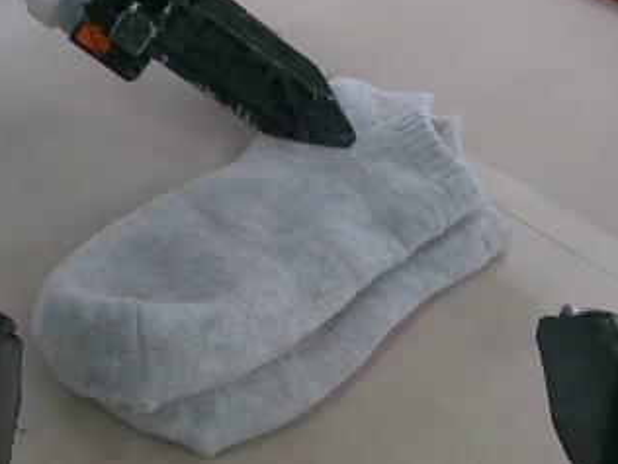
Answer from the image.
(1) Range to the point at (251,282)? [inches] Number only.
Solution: 9.1
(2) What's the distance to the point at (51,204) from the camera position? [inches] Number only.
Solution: 10.6
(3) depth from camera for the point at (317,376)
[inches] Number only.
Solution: 9.0
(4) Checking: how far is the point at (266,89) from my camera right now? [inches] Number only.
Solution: 11.4
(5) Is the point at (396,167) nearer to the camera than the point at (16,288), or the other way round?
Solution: point at (16,288)
